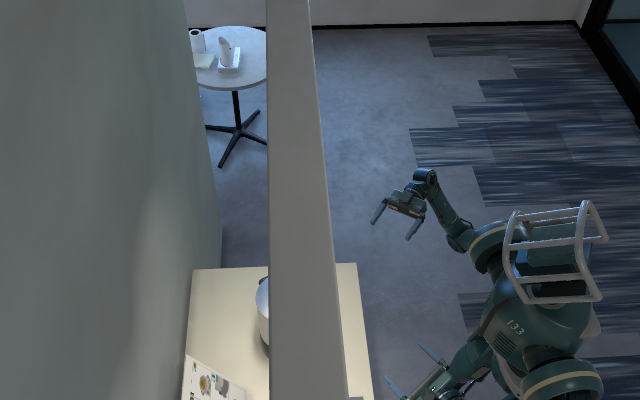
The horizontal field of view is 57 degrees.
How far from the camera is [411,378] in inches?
106.96

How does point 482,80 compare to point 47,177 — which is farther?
point 482,80

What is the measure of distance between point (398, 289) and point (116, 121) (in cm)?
205.8

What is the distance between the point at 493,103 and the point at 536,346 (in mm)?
2907

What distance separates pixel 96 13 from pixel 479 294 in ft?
7.916

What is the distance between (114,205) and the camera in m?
1.239

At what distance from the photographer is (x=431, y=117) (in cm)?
394.6

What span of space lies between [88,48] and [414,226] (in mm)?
1008

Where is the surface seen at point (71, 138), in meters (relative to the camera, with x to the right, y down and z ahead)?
(-0.427, -0.106, 1.003)

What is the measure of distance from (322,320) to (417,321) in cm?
245.5

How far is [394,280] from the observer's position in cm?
307.4

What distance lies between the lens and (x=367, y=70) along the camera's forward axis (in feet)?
14.045

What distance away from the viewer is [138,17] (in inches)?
59.52

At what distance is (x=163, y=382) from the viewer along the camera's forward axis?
1641 mm

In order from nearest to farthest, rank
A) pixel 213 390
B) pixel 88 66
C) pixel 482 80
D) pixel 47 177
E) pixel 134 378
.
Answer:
pixel 47 177 < pixel 88 66 < pixel 134 378 < pixel 213 390 < pixel 482 80

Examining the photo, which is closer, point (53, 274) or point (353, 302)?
point (53, 274)

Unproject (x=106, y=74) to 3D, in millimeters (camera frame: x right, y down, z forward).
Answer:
(-445, -262, 1217)

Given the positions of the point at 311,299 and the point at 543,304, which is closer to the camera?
the point at 311,299

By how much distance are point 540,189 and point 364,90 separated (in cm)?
137.9

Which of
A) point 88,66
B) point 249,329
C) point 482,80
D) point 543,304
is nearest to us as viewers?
point 88,66

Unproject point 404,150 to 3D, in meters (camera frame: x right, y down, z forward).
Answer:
(0.540, -0.316, 3.728)

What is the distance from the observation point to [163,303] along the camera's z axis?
1.680m

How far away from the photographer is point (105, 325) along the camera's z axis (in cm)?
114.8
